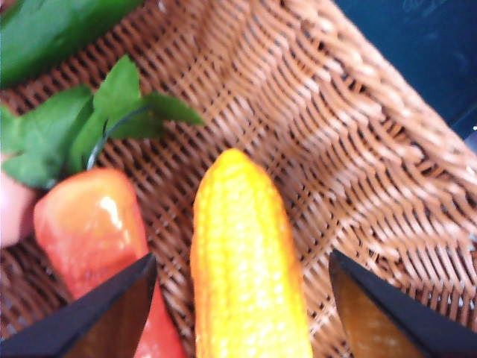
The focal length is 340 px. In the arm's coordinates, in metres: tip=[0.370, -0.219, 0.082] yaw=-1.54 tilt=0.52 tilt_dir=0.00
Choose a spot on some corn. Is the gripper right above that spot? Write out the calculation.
Corn: pixel (249, 268)
Going straight down, the gripper lands at: (246, 259)
Gap right in the image ~ 0.001 m
Gap up in the image ~ -0.003 m
Image right, in the arm's axes = (cos(yaw), sin(yaw)) = (cos(-1.54), sin(-1.54)) = (0.031, -1.000)
Image up, in the arm's axes = (-sin(yaw), cos(yaw)) = (1.000, 0.031)
Move = gap right * image right + gap up * image up = 0.001 * (0.031, -1.000) + (-0.003) * (1.000, 0.031) = (-0.003, -0.001) m
Goal = tip + move = (0.370, -0.219) + (-0.003, -0.001) = (0.367, -0.220) m
Length of the move = sqrt((-0.003)**2 + (-0.001)**2) = 0.003 m
Lined up (within 0.02 m)? 0.003 < 0.02, so yes
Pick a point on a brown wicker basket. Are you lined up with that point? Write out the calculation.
Brown wicker basket: pixel (357, 149)
Going straight down, the gripper lands at: (246, 259)
Gap right in the image ~ 0.048 m
Gap up in the image ~ 0.046 m
Image right, in the arm's axes = (cos(yaw), sin(yaw)) = (cos(-1.54), sin(-1.54)) = (0.031, -1.000)
Image up, in the arm's axes = (-sin(yaw), cos(yaw)) = (1.000, 0.031)
Move = gap right * image right + gap up * image up = 0.048 * (0.031, -1.000) + 0.046 * (1.000, 0.031) = (0.047, -0.047) m
Goal = tip + move = (0.370, -0.219) + (0.047, -0.047) = (0.417, -0.266) m
Length of the move = sqrt(0.047**2 + (-0.047)**2) = 0.066 m
Lined up (within 0.02 m)? 0.066 >= 0.02, so no
